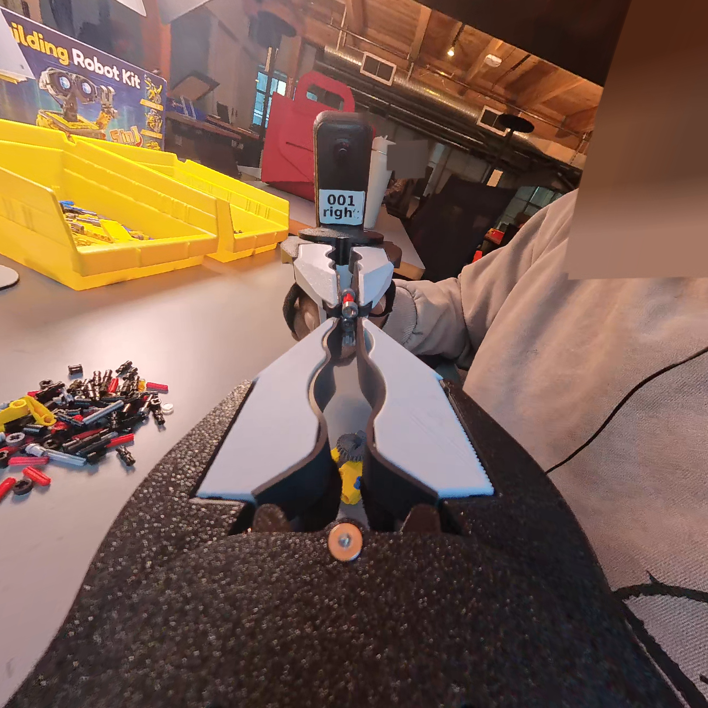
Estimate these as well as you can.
Query: distance camera point (x=304, y=113)
[a] 89.6 cm [b] 41.7 cm
Result: a
Query: For this image, determine the depth of point (x=134, y=0).
[a] 24.8 cm [b] 49.1 cm [c] 34.9 cm
Result: b
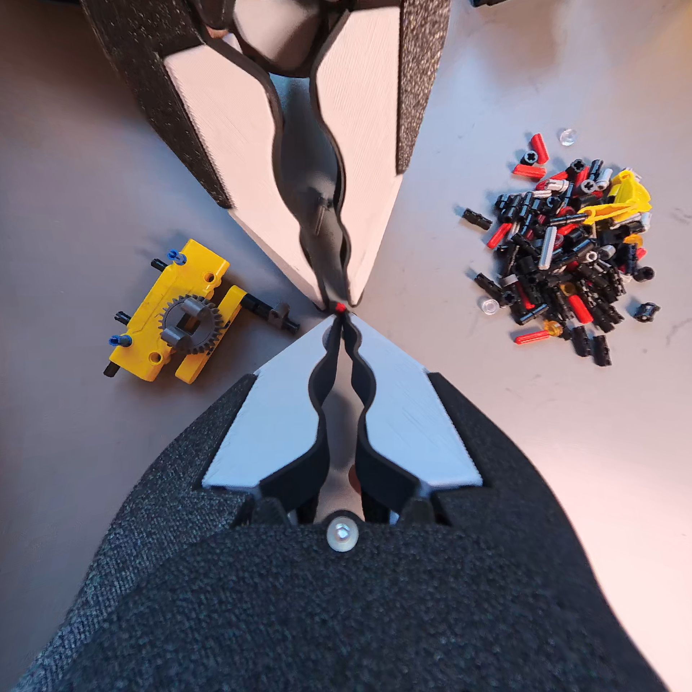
Query: distance camera point (x=451, y=278)
[a] 3.4 cm [b] 7.3 cm [c] 34.3 cm [d] 15.8 cm
Result: d
Query: For this image, determine the depth of point (x=588, y=306).
[a] 7.5 cm [b] 15.0 cm [c] 29.9 cm [d] 3.8 cm
Result: b
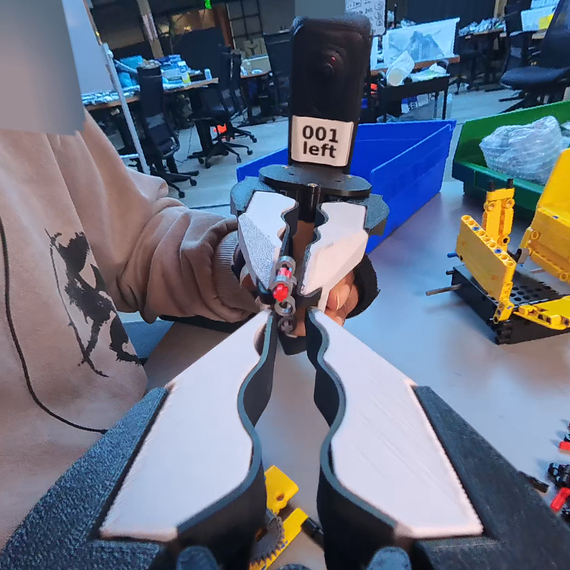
Query: distance camera point (x=16, y=160)
[a] 19.9 cm [b] 40.5 cm [c] 28.4 cm
Result: c
Query: For this image, determine the depth of point (x=427, y=227).
[a] 54.3 cm [b] 33.8 cm
Result: a
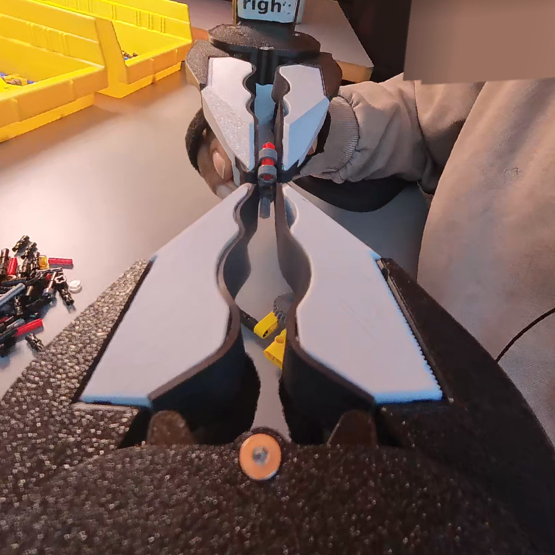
Query: distance camera point (x=440, y=362)
[a] 11.5 cm [b] 7.4 cm
Result: b
Query: For this image, determine the depth of point (x=210, y=388).
[a] 7.2 cm [b] 4.5 cm
Result: a
